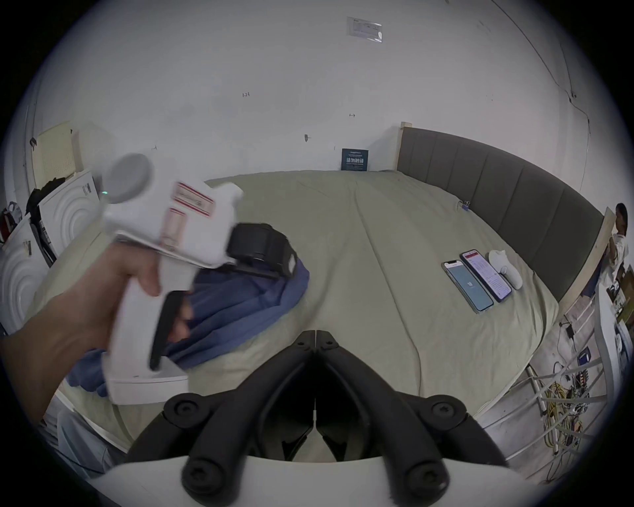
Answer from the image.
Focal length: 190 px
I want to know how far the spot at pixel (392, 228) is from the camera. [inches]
18.5 in

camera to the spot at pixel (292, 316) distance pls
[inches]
10.6 in

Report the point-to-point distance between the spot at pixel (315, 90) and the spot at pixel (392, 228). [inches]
36.5 in

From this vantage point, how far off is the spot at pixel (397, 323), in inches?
10.3 in

